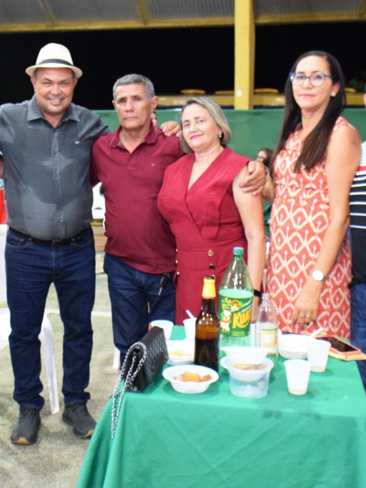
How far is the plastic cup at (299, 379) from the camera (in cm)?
163.7
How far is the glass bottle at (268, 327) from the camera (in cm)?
183.8
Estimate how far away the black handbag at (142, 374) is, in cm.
168.4
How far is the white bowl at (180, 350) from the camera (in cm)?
190.8
